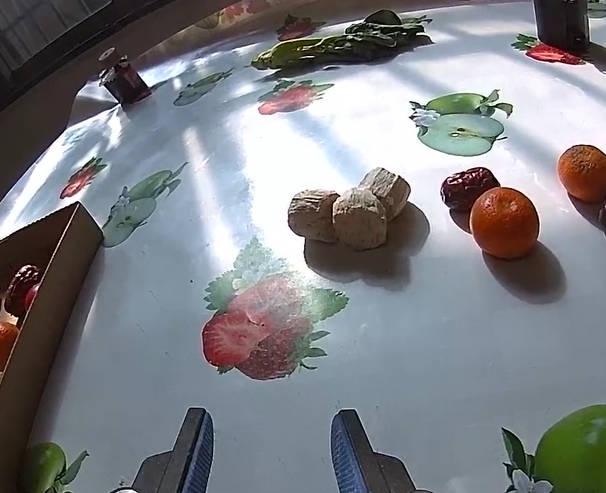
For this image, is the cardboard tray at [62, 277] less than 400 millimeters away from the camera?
Yep.
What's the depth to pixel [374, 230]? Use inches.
8.0 inches.
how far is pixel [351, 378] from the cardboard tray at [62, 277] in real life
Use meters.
0.218 meters.
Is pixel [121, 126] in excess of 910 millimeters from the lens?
Nope.
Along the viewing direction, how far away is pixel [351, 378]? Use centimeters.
16.6 centimeters.
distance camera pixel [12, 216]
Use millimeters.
460 millimeters.
